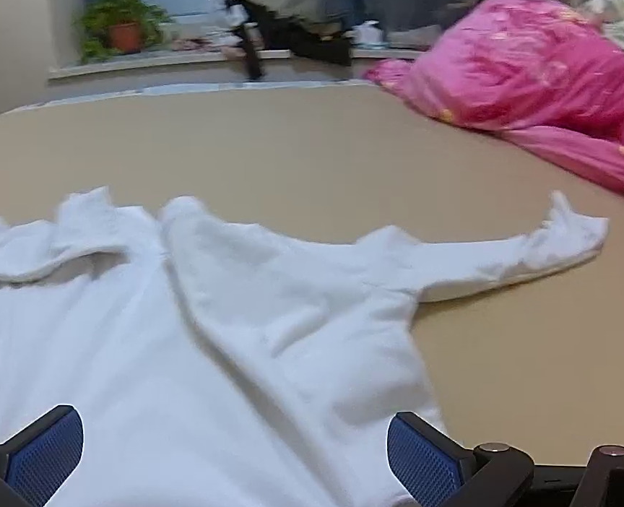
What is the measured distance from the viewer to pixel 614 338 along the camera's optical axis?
463mm

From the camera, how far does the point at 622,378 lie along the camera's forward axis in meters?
0.406

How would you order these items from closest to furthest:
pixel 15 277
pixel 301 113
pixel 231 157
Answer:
pixel 15 277
pixel 231 157
pixel 301 113

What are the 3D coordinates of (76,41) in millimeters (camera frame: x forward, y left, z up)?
(2181, 1039, 992)

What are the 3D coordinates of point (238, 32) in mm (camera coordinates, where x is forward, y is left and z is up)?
(2056, 274, 895)

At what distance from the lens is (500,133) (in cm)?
110.4

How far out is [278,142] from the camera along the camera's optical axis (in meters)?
1.016

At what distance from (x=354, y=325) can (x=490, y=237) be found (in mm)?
286

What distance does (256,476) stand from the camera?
313 mm

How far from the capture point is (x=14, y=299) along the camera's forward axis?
477mm

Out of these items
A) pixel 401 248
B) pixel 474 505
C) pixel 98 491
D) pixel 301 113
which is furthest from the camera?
pixel 301 113

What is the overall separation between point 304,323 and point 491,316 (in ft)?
0.586

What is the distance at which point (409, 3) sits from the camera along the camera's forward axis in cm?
211.3

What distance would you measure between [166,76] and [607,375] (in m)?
2.032

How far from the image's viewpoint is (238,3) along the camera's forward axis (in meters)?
2.093

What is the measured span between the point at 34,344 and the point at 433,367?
33.7 cm

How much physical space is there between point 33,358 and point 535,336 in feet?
1.442

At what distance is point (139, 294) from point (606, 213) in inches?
27.55

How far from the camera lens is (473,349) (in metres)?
0.441

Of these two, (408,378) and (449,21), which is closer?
(408,378)

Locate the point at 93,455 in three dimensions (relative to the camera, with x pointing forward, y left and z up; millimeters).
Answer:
(319, 142, -133)

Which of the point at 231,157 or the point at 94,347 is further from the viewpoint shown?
the point at 231,157

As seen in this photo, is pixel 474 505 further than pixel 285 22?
No
